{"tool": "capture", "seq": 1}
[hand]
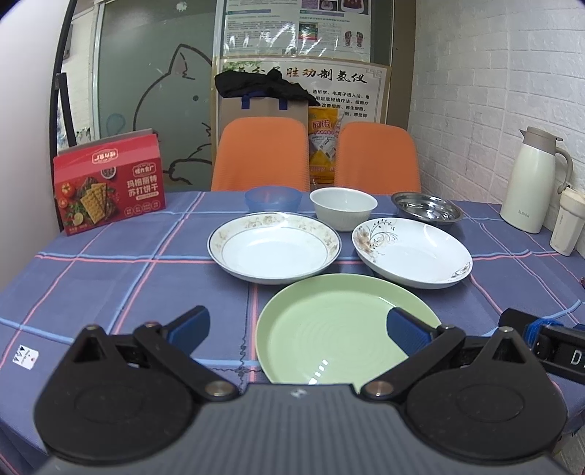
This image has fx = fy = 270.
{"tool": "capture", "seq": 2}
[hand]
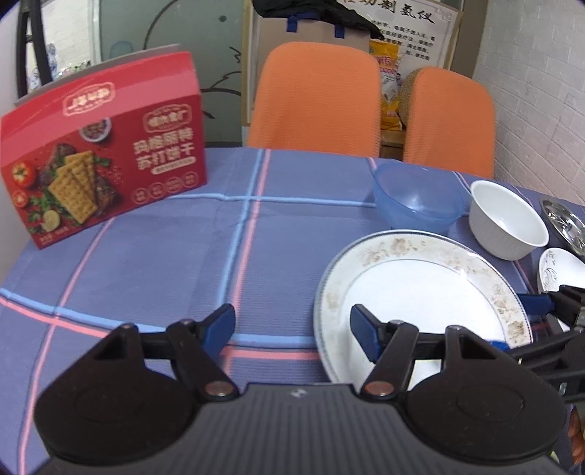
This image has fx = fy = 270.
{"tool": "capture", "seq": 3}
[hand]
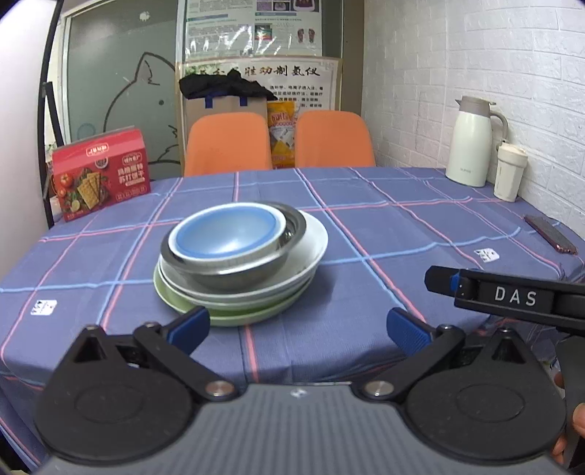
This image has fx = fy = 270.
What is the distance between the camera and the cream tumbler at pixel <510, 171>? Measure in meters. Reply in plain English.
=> 0.527 meters.
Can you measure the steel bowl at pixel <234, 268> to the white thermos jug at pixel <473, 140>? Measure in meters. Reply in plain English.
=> Around 0.720 meters, point to point.
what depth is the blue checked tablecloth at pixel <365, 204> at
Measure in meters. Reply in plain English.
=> Somewhere near 0.492 meters.
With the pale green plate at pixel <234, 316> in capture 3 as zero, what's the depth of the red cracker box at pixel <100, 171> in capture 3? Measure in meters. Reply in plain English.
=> About 0.226 meters.
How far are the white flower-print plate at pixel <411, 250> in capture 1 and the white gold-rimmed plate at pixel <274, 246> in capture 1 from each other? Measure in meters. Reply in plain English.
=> I get 0.209 meters.
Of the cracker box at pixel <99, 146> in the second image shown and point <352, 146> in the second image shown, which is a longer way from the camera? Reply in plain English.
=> Point <352, 146> in the second image shown, it's more distant.
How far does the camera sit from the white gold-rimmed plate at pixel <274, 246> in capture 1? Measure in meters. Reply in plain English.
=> That's 0.389 meters.
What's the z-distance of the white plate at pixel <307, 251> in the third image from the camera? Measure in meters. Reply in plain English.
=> About 0.266 meters from the camera.
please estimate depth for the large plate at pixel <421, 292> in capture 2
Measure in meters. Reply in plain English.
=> The large plate at pixel <421, 292> in capture 2 sits about 0.192 meters away.
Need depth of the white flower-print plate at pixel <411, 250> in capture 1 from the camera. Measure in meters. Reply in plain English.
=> Roughly 0.400 meters from the viewpoint.
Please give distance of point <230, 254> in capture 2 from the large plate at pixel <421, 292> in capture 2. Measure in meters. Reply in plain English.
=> Around 0.157 meters, point to point.
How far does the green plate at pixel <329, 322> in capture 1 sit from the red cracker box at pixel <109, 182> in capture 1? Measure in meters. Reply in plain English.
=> Best guess: 0.455 meters.
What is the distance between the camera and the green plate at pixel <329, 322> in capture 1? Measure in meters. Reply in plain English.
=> Estimated at 0.267 meters.
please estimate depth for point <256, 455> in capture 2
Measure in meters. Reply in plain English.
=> It's roughly 0.039 meters from the lens.
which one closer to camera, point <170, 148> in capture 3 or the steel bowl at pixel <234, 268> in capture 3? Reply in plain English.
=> The steel bowl at pixel <234, 268> in capture 3 is closest.
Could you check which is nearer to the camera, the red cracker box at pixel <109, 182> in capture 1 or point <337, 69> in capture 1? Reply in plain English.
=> It's the red cracker box at pixel <109, 182> in capture 1.
